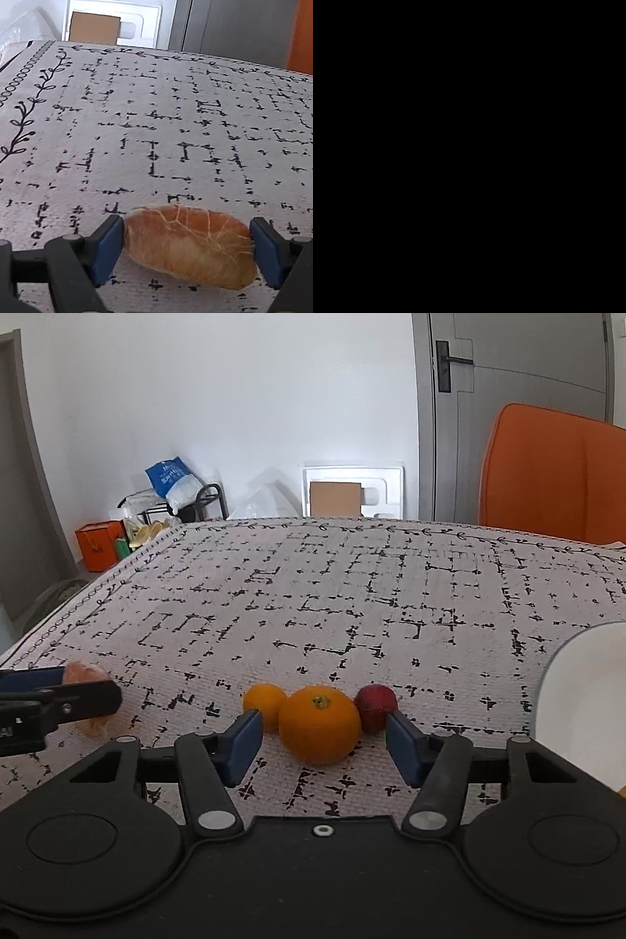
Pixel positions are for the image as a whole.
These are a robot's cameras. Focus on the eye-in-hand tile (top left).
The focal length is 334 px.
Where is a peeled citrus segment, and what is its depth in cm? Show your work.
Pixel: (192, 244)
Endpoints: (184, 280), (197, 208)
Apparent size = √((197 - 184)² + (280 - 208)²) = 73 px
True size ≈ 3.2 cm
Depth = focal length · true size / apparent size = 334 · 3.2 / 73 = 14.6 cm
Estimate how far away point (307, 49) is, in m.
0.633
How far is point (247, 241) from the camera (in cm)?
13.5
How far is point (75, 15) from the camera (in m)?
1.455
